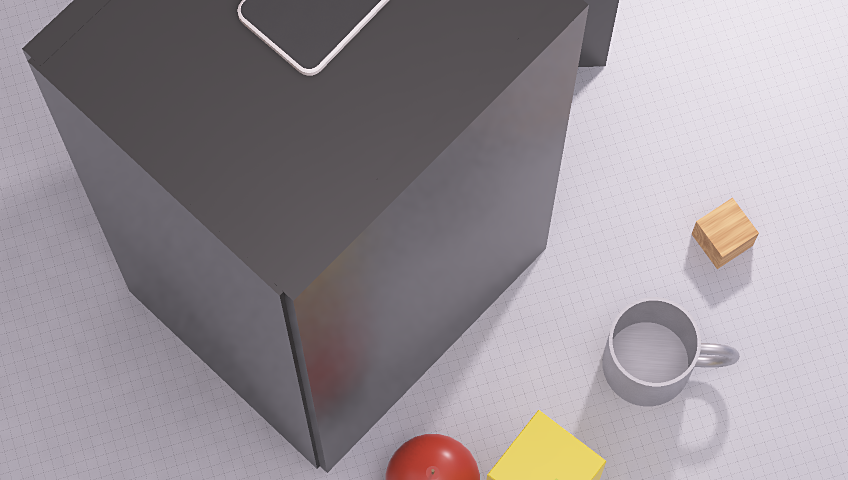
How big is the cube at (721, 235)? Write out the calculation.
Physical size ≈ 4.8 cm
Edges: (703, 248), (747, 217)
Size in pixels = √((747 - 703)² + (248 - 217)²) = 54 px
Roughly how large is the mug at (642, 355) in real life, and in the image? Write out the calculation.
Physical size ≈ 9.2 cm
Edges: (605, 377), (696, 325)
Size in pixels = √((696 - 605)² + (377 - 325)²) = 105 px
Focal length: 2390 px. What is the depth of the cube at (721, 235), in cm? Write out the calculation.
Distance from the camera = focal length · physical size / size in pixels = 2390 · 4.8 / 54 = 212.4 cm
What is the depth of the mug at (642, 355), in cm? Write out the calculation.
Distance from the camera = focal length · physical size / size in pixels = 2390 · 9.2 / 105 = 209.4 cm
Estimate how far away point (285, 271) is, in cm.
152.1
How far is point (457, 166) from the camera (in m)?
1.609
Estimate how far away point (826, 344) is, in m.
2.094
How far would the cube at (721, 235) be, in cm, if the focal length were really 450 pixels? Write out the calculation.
Distance from the camera = focal length · physical size / size in pixels = 450 · 4.8 / 54 = 40.0 cm
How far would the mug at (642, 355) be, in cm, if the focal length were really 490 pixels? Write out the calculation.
Distance from the camera = focal length · physical size / size in pixels = 490 · 9.2 / 105 = 42.9 cm
